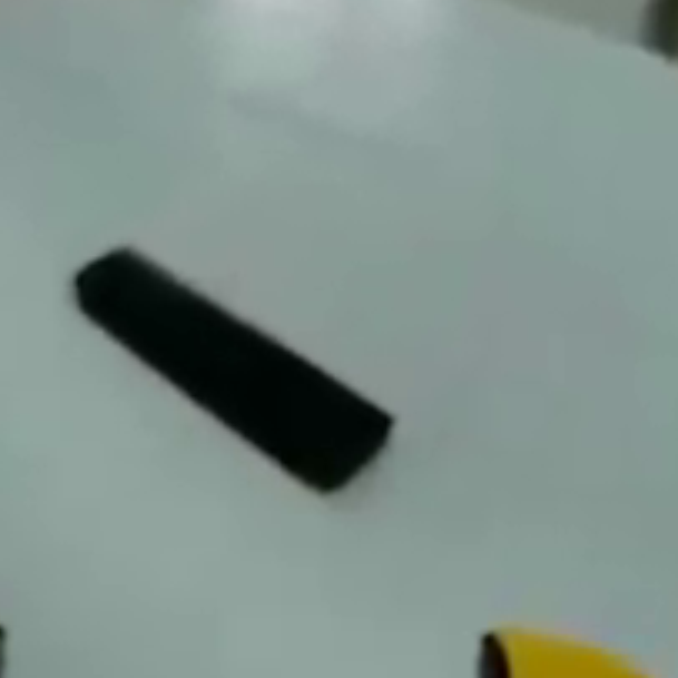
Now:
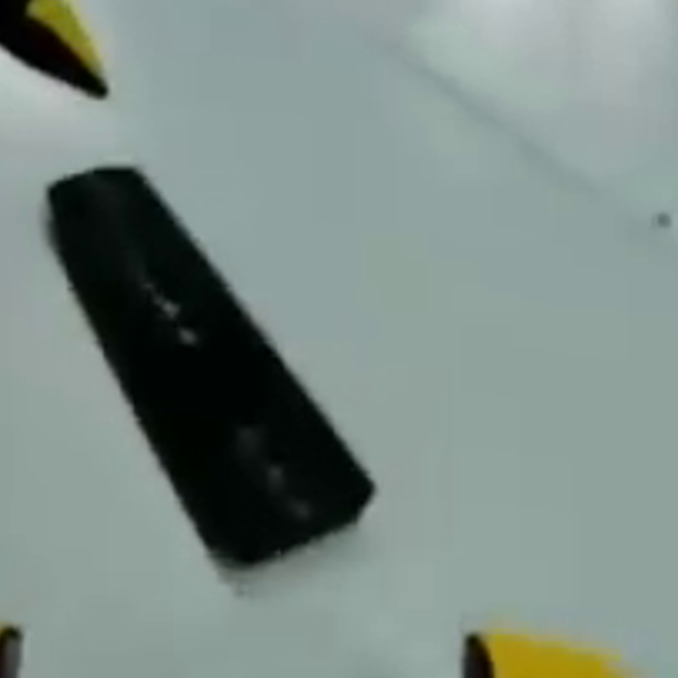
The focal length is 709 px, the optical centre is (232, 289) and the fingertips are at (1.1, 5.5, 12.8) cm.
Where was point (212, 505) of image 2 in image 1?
[285, 453]
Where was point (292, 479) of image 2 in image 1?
[325, 424]
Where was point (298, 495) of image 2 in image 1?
[330, 439]
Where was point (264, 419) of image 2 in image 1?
[286, 383]
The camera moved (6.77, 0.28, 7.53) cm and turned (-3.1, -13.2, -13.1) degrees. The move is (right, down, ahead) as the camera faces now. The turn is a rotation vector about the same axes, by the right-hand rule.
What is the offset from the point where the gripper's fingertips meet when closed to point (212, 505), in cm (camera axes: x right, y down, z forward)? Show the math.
Same point in image 1: (285, 453)
Lens distortion: small
Without the rotation = (285, 453) rotated by (3.1, 13.2, 13.1) degrees = (416, 446)
Parallax in x = 416 − 212 = 204 px
Pixels from centre = 416 − 232 = 184 px
Depth = (focal length × move right − pixels from centre × move ahead) ÷ parallax = (709 × 6.77 − 184 × 7.53) ÷ 204 = (4799.93 − 1385.52) ÷ 204 = 3414.41 ÷ 204 = 16.7 cm
Right of the camera ≈ -0.5 cm
Down from the camera ≈ 5.3 cm
From the fingertips = (right, down, depth) − fingertips = (-0.5, 5.3, 16.7) − (1.1, 5.5, 12.8) = (-1.6, -0.2, 3.9) cm
Between the fingers? no
